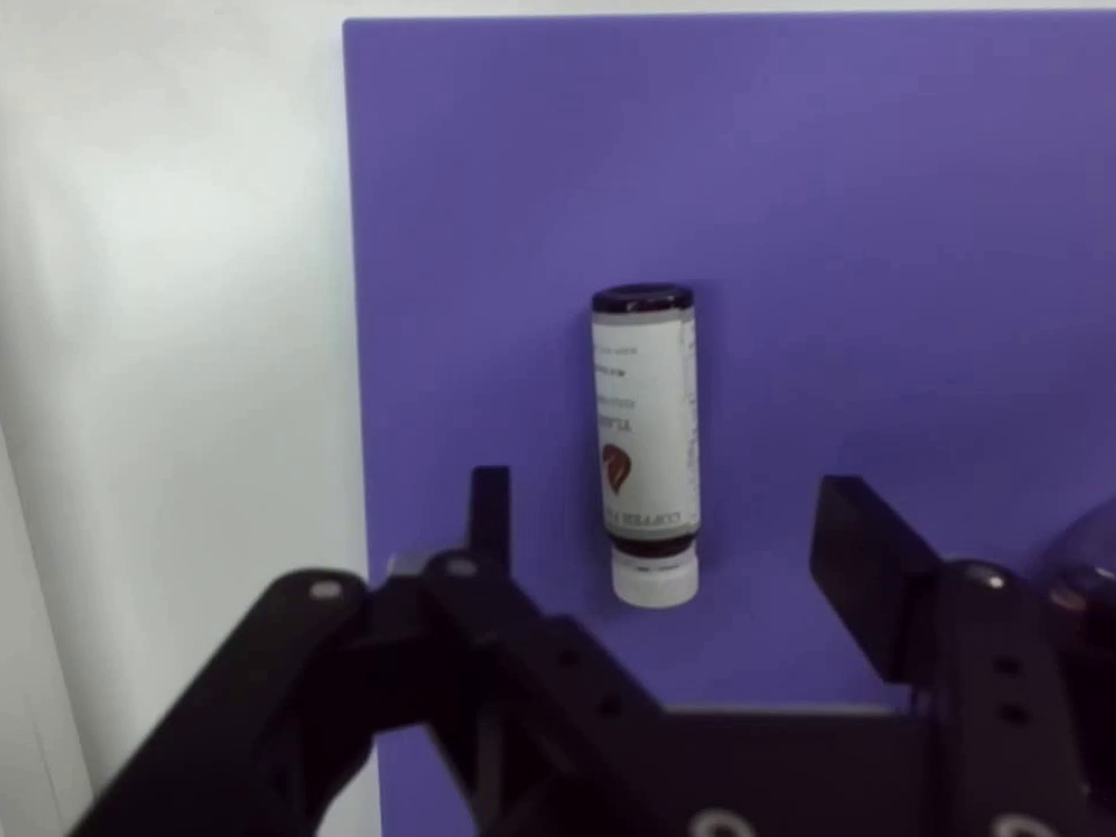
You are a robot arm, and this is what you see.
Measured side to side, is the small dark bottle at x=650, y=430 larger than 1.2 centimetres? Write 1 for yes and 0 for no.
1
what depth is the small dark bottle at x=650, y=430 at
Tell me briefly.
From the viewpoint of this photo, the small dark bottle at x=650, y=430 is 20.5 centimetres away.
